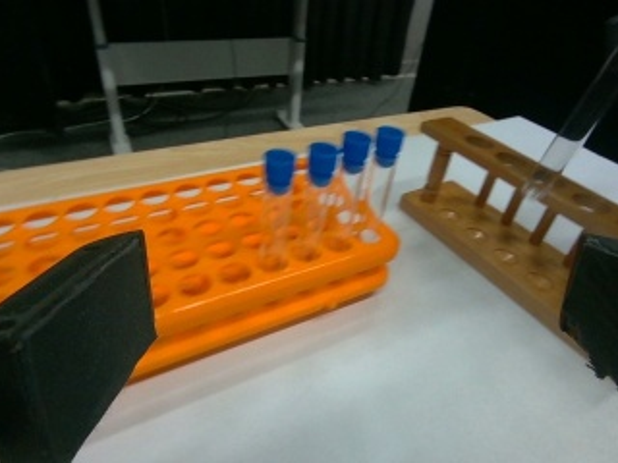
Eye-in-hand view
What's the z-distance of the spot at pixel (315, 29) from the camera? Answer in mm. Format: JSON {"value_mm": 2249}
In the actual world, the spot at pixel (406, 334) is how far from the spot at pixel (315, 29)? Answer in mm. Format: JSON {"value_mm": 2289}
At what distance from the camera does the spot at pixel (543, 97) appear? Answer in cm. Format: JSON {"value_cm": 116.0}
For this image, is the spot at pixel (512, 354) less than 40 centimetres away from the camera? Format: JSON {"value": true}
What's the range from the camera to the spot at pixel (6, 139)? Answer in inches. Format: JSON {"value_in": 65.8}
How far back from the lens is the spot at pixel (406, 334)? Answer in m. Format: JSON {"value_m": 0.271}
